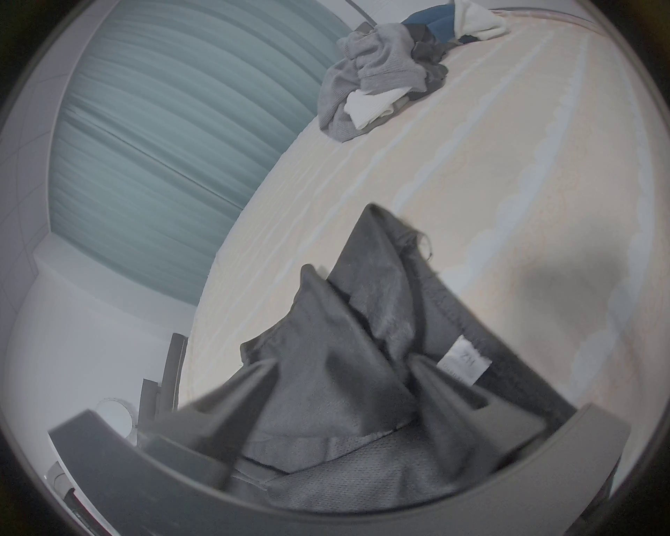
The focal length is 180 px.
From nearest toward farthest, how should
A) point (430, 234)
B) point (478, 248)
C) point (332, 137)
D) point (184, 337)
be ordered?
point (478, 248), point (430, 234), point (332, 137), point (184, 337)

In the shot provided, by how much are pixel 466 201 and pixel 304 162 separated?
0.45m

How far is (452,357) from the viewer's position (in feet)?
0.23

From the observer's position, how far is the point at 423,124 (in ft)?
0.50

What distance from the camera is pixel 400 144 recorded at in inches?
6.54

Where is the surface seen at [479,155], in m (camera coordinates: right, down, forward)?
(0.105, -0.081, 0.095)

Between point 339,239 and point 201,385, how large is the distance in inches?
19.74

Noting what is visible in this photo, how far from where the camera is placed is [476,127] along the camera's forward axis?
10.2cm

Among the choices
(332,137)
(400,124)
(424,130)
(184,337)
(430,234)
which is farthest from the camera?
(184,337)

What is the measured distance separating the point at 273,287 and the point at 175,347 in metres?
2.42

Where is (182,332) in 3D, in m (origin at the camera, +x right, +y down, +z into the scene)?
(-1.887, 0.798, 1.763)

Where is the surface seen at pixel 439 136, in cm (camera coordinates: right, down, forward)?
(9.7, -12.2, 13.0)

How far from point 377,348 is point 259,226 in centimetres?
46.1

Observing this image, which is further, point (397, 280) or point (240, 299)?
point (240, 299)

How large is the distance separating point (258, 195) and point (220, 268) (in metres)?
0.42

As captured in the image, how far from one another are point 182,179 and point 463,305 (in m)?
1.85

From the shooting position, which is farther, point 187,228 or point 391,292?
point 187,228

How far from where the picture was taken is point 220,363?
0.29 metres

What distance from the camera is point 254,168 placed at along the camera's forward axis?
4.198ft

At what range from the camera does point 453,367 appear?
0.225 ft

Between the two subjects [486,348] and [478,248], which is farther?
[478,248]

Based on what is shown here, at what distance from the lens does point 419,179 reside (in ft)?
0.42

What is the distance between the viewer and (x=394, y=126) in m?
0.19
